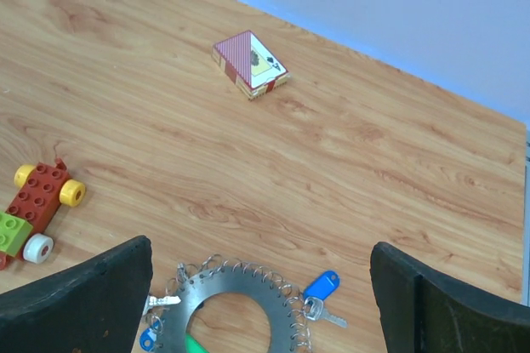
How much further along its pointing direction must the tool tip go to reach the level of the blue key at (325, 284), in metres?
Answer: 0.107 metres
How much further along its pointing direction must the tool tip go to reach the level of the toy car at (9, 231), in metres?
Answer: 0.104 metres
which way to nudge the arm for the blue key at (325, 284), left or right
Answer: Right
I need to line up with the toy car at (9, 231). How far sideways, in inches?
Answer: 9.1 inches left
